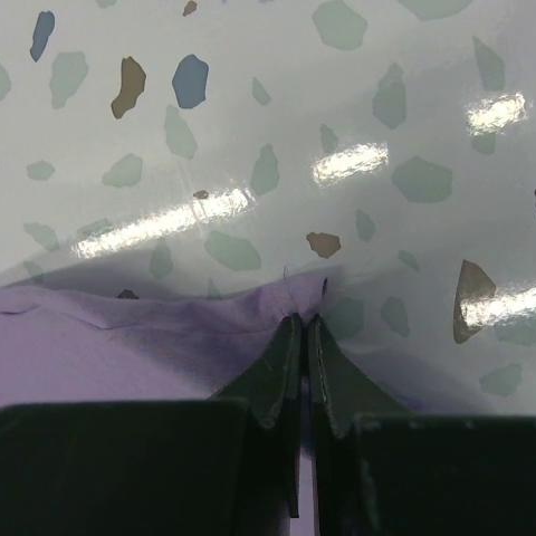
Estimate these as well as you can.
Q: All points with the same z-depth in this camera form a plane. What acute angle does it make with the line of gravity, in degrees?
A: 66°
